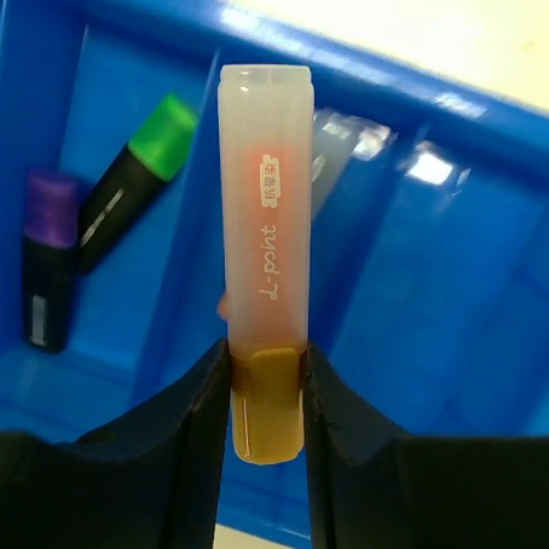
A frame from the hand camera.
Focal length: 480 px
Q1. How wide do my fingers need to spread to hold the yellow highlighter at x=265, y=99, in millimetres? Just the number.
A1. 22

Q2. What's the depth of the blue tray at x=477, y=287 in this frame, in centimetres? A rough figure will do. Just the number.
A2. 25

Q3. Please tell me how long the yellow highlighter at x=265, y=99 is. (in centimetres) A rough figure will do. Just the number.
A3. 11

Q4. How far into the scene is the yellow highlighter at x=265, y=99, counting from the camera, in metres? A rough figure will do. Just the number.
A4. 0.11

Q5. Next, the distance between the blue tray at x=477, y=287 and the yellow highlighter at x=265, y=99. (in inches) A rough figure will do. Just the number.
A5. 7

